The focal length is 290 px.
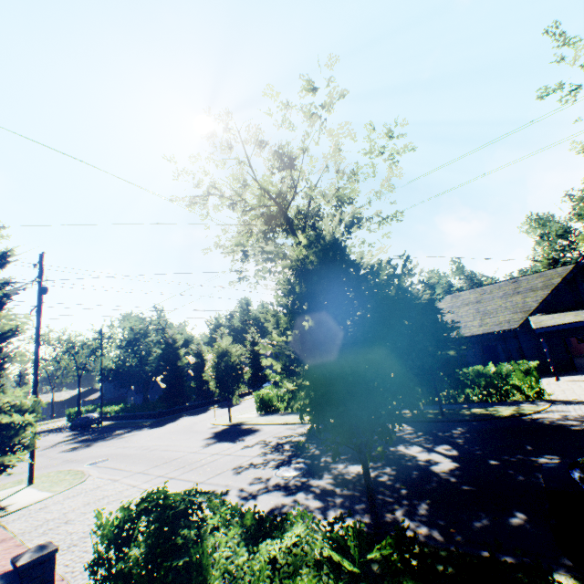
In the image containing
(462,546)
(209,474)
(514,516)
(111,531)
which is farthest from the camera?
(209,474)

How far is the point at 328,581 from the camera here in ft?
8.55

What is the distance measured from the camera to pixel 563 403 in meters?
12.4

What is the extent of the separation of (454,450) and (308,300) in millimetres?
7612

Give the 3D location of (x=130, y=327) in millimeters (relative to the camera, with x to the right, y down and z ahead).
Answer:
(-22993, 5016, 41688)

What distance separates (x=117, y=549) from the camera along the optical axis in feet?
13.8

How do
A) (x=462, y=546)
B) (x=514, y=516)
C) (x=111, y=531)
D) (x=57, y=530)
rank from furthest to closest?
(x=57, y=530)
(x=514, y=516)
(x=462, y=546)
(x=111, y=531)

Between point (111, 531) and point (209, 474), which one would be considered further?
point (209, 474)

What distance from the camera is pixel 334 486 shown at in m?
8.19

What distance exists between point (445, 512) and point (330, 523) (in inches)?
182

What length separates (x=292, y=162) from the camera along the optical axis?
66.0 feet

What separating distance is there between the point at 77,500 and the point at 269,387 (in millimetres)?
16362

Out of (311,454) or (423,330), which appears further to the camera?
(311,454)

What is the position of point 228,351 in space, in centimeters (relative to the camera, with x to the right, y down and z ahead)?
(-504, 475, 2320)

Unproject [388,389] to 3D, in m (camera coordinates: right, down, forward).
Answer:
(1.63, 1.65, 4.95)

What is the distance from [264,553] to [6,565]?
27.4ft

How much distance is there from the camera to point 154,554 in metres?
3.63

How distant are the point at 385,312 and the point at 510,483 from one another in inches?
229

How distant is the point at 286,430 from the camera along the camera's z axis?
54.4 feet

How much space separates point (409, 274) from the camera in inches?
190

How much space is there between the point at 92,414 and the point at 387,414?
44.3 meters

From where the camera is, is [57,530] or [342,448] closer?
[57,530]

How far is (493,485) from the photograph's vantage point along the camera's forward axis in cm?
687
